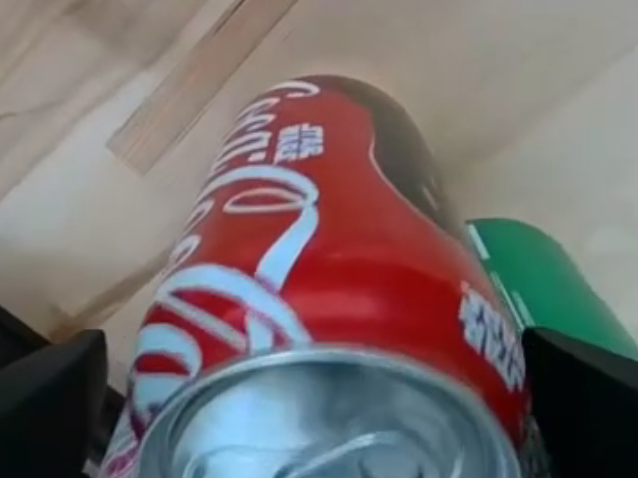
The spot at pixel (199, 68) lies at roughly 17cm from the camera.
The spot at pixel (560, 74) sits 18cm from the camera.
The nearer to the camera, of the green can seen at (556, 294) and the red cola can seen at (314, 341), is the red cola can.
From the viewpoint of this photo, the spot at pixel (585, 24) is 17cm away.
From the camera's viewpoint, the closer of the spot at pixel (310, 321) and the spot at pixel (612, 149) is the spot at pixel (310, 321).
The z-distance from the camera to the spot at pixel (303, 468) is 8cm.
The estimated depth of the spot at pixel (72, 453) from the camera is 9cm.
